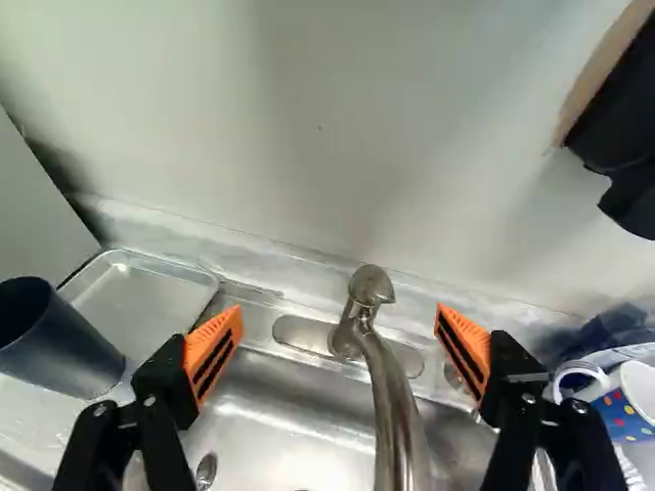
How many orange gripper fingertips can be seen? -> There are two orange gripper fingertips.
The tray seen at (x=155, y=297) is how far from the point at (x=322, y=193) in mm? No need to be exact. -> They're about 356 millimetres apart.
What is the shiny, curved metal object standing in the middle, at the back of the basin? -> A faucet
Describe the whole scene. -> A two-fingered gripper with orange tips is held over a stainless steel sink with a metal faucet against a pale wall. On the left, a dark cup lies on its side by a shallow metal tray. On the right are a mug with colorful dots and some other items, with a black object above them near the top corner.
